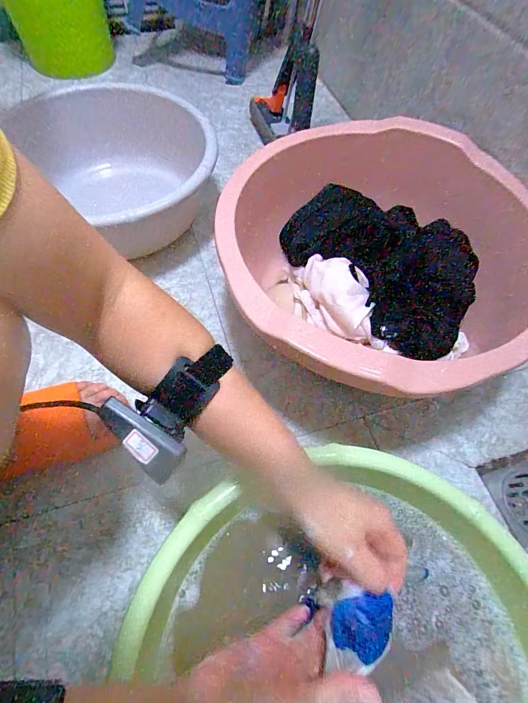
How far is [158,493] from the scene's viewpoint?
1.450 feet

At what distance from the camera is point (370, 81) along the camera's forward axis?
79.9cm

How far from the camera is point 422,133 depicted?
21.09 inches

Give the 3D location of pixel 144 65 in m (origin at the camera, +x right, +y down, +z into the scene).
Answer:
(-0.299, -0.716, 0.903)

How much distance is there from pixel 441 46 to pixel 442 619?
0.836m

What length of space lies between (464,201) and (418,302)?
0.575 ft

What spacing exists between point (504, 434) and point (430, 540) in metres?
0.237

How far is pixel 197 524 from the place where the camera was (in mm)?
315

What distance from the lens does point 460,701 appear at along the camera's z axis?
0.300 m

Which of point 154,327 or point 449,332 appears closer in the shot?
point 154,327

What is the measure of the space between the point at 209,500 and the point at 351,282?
1.015ft

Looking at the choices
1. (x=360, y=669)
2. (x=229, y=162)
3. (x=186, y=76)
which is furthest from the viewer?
(x=186, y=76)

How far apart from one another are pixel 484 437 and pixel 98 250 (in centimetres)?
52.4

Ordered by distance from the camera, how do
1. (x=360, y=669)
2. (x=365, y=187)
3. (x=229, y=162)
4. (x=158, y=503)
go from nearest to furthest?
(x=360, y=669) < (x=158, y=503) < (x=365, y=187) < (x=229, y=162)

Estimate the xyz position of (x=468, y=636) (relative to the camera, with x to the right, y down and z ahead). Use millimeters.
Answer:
(182, 254, 320)

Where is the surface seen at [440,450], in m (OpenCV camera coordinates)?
(0.238, 0.134, 0.487)

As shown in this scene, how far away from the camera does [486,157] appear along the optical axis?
0.525 metres

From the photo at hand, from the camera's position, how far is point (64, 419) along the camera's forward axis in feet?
1.448

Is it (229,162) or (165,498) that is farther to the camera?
(229,162)

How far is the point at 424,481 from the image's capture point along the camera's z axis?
34.1 cm

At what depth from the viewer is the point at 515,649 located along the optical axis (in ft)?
1.036

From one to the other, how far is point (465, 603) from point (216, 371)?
1.046 feet

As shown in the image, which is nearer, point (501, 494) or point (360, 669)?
point (360, 669)
